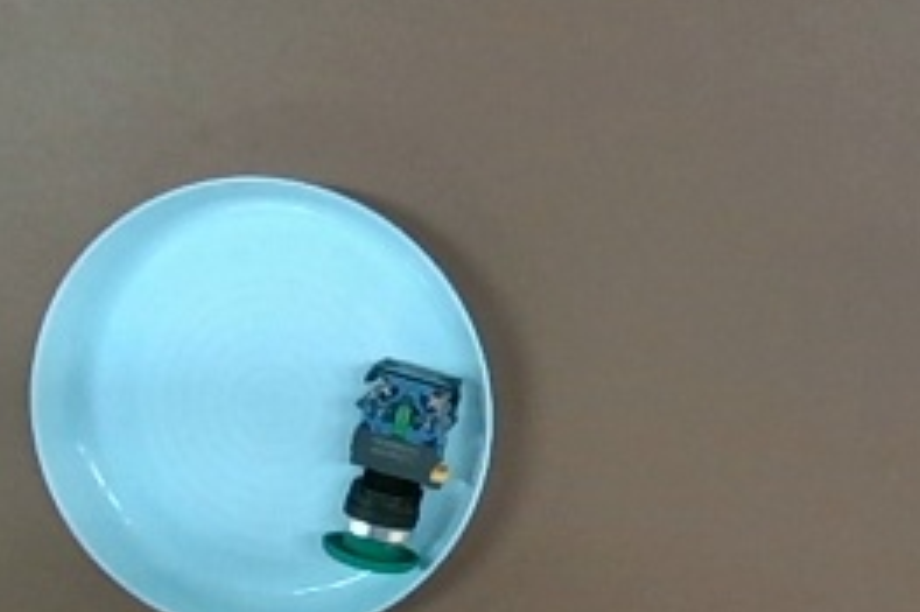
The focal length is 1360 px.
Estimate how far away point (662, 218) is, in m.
0.529
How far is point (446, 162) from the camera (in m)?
0.531
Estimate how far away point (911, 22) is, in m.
0.513
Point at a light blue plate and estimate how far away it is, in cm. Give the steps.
Position in the image: (218, 326)
Opposite edges: (33, 409), (491, 409)
Apparent span = 491 − 33 = 458 px
Physical span ≈ 18.3 cm
Distance from the camera = focal length × physical span / apparent span = 1360 × 18.3 / 458 = 54.3 cm
